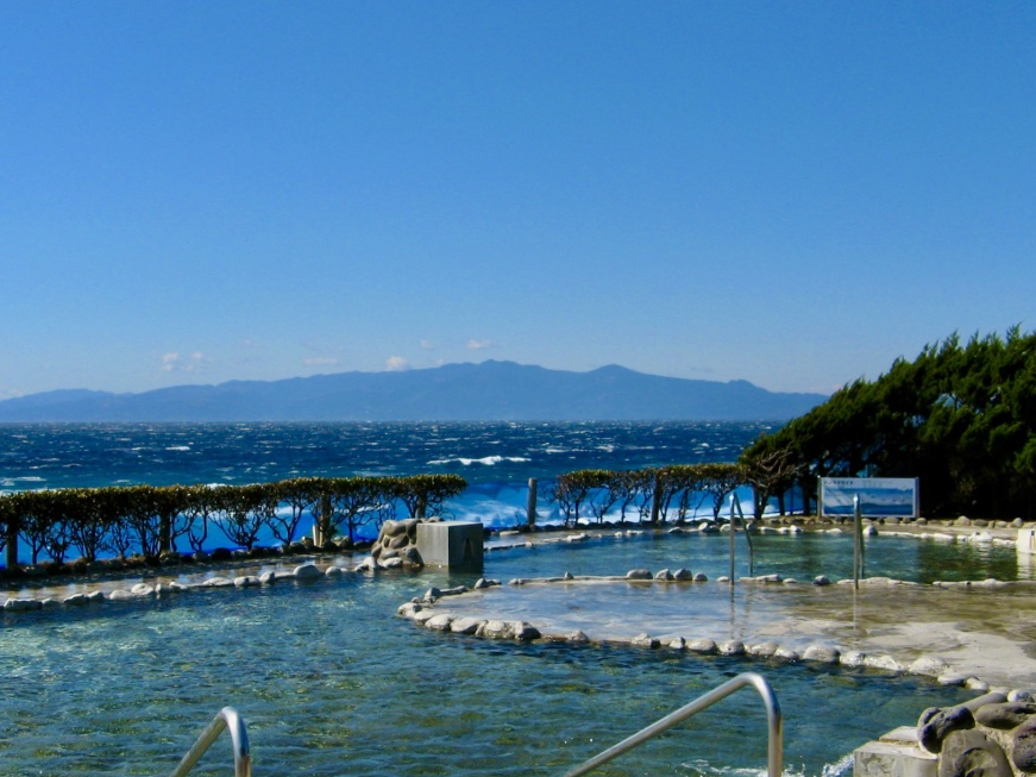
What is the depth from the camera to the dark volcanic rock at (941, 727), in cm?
612.5
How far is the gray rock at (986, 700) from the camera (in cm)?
697.3
